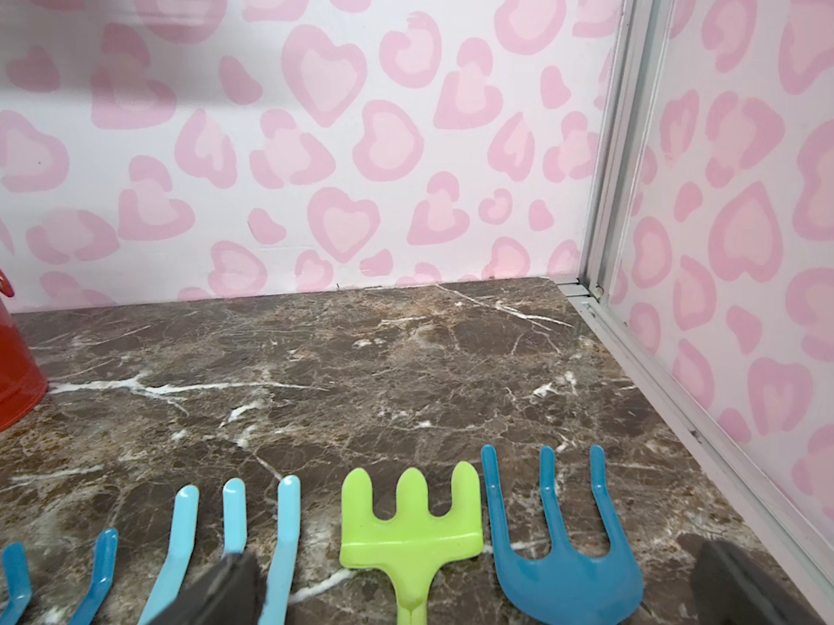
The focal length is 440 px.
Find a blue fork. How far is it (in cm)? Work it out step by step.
Position in the image: (574, 591)
Edges: (502, 588), (640, 572)
Size in pixels = √((640 − 502)² + (588 − 572)²) = 139 px
Physical size ≈ 6.8 cm
Distance from the camera = focal length × physical size ÷ size in pixels = 440 × 6.8 ÷ 139 = 21.5 cm
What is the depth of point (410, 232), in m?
0.492
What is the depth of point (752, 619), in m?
0.079
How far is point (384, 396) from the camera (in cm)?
32.9
